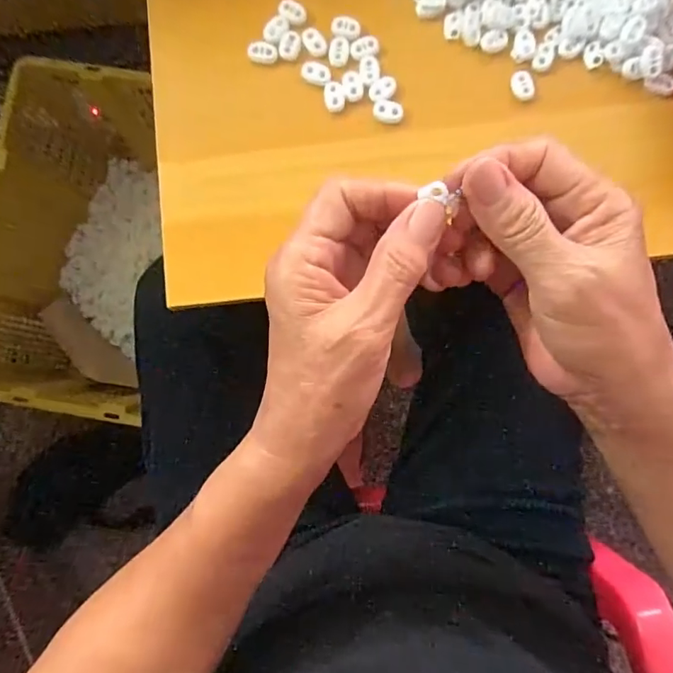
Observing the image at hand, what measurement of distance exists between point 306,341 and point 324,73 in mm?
262

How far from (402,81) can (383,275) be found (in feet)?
0.801

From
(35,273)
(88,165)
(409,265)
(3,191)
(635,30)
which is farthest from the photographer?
(88,165)

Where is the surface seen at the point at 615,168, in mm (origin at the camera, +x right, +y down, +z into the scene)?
(210, -127, 371)

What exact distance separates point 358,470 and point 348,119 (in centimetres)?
27.9

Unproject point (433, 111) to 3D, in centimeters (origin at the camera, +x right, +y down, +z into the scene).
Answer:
(7.4, -17.0, 37.1)

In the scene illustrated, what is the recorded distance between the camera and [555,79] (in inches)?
14.85

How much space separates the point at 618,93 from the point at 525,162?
243mm

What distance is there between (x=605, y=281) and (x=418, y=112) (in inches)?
9.28

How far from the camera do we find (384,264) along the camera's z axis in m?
0.202

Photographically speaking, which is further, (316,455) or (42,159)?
(42,159)

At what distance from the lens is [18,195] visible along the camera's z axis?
714mm

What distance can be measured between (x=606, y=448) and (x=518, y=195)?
0.141 meters

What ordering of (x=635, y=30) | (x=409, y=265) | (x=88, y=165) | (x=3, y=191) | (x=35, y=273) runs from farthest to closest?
1. (x=88, y=165)
2. (x=35, y=273)
3. (x=3, y=191)
4. (x=635, y=30)
5. (x=409, y=265)

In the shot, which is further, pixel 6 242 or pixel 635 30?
pixel 6 242

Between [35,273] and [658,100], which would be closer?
[658,100]

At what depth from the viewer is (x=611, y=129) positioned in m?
0.370

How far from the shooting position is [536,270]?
20.1cm

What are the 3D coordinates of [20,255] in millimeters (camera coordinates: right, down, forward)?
(-467, -120, 727)

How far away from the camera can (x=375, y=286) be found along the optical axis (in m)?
0.200

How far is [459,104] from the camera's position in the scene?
1.217ft

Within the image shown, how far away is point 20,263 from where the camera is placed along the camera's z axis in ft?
2.391

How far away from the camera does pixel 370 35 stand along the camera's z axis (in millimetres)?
377
